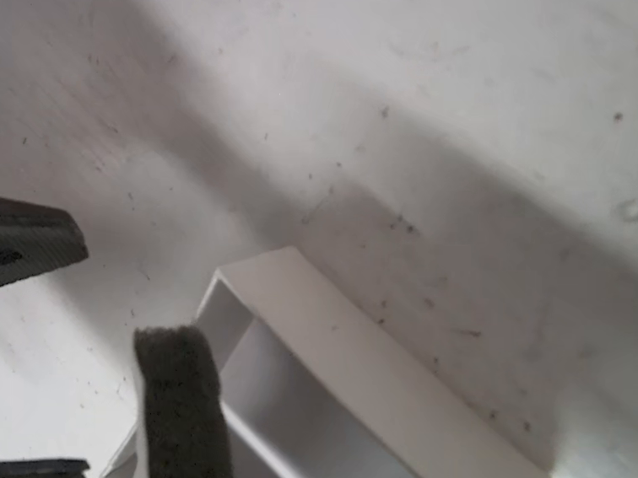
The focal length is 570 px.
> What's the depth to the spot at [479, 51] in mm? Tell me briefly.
About 124 mm.
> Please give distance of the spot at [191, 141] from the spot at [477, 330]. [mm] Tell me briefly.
Around 82 mm.
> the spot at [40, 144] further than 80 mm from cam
yes
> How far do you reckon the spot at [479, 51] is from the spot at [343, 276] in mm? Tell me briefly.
Straight line: 48 mm.
